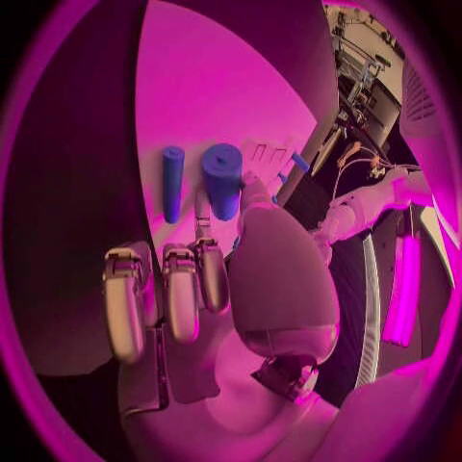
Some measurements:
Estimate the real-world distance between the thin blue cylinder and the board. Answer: 5 cm
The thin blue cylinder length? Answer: 5 cm
